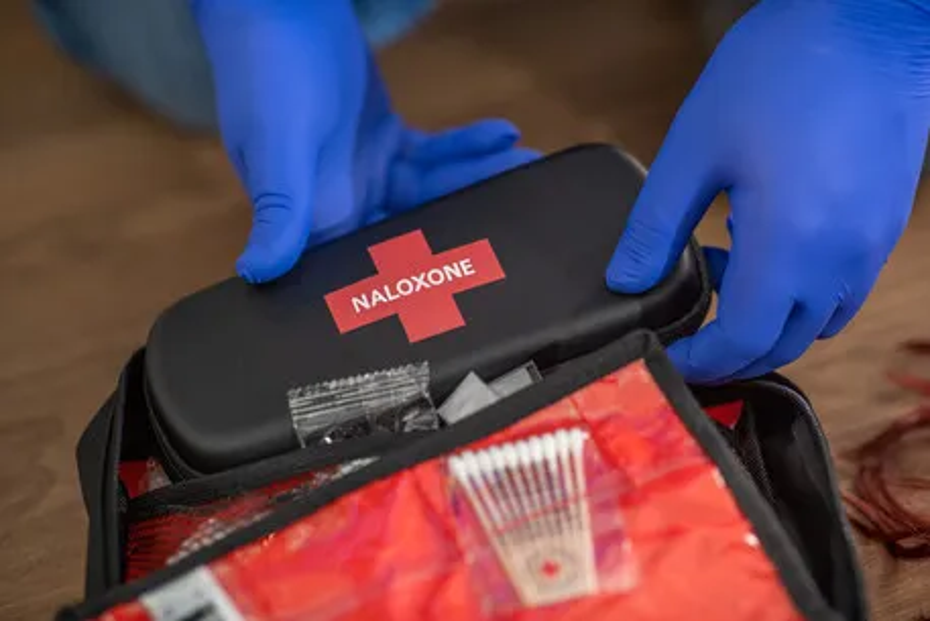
Measured from the camera, the medical supply pouch near x=493, y=510 is 48 centimetres away.
The straight-line distance between the medical supply pouch near x=493, y=510 and the naloxone kit case near x=414, y=308 is 9 centimetres.
Looking through the camera, the naloxone kit case near x=414, y=308 is about 55 centimetres away.
In this image, the depth of the spot at x=782, y=133 is roughly 53 centimetres.
The range from the camera to the spot at x=884, y=208 is 53 centimetres.
The vector from the spot at x=884, y=208 to the spot at x=786, y=3 has a length of 7 centimetres.
The photo places the spot at x=786, y=3 at a depth of 55 centimetres.
From where the picture was taken, the spot at x=812, y=178 is about 52 centimetres away.
